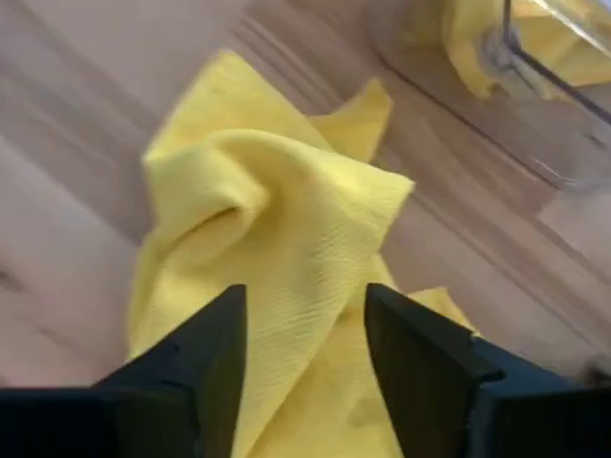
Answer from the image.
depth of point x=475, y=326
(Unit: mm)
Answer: I'd estimate 208 millimetres.
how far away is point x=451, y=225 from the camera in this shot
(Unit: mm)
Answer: It's 206 millimetres away.
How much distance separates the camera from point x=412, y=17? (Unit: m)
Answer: Looks like 0.196 metres.
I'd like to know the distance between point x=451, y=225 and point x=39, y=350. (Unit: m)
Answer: Best guess: 0.205 metres.
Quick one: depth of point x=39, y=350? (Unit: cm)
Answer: Approximately 18.7 centimetres.
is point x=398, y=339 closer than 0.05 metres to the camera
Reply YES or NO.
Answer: NO
